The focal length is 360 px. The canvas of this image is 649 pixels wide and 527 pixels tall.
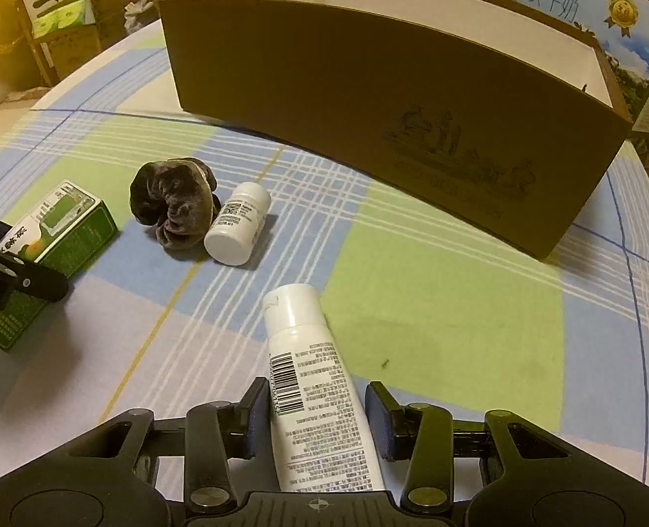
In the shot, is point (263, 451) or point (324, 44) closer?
point (263, 451)

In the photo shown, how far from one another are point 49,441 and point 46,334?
69 mm

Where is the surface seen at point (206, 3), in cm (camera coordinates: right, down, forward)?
(-8.3, -19.1, 21.1)

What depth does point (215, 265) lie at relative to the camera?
8.32 inches

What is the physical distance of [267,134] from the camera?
0.296 metres

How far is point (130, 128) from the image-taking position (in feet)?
1.025

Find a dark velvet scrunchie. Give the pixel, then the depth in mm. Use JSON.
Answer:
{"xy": [175, 206], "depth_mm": 191}

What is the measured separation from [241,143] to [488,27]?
0.975 ft

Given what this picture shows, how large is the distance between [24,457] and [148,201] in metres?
0.166

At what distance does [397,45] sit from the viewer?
0.579ft

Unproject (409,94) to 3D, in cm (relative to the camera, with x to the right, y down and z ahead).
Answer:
(4.9, -9.9, 19.7)

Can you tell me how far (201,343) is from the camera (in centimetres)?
18.0

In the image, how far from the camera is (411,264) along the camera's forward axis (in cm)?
21.7

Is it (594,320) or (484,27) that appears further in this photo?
(484,27)

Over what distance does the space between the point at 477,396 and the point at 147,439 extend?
0.154 meters

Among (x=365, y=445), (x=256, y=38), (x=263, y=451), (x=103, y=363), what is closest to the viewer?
(x=365, y=445)

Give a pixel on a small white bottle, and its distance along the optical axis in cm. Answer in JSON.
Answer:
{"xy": [240, 225], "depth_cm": 19.7}

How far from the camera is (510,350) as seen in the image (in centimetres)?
18.3

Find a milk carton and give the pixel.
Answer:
[616, 22]

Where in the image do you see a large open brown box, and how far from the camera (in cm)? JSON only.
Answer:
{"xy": [394, 116], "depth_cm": 21.5}

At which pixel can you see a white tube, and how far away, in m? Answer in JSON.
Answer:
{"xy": [314, 384], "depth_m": 0.129}

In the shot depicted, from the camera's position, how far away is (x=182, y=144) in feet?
0.955
